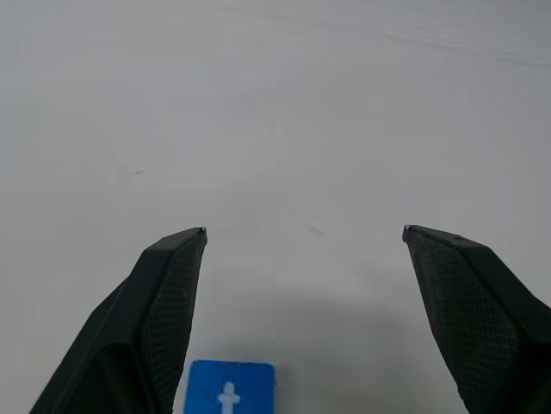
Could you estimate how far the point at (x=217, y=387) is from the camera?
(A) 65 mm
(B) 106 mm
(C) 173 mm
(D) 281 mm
(B) 106 mm
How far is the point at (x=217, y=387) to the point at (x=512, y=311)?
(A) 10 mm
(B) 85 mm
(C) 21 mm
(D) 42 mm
(B) 85 mm
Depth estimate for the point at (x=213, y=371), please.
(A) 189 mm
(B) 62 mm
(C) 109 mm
(C) 109 mm
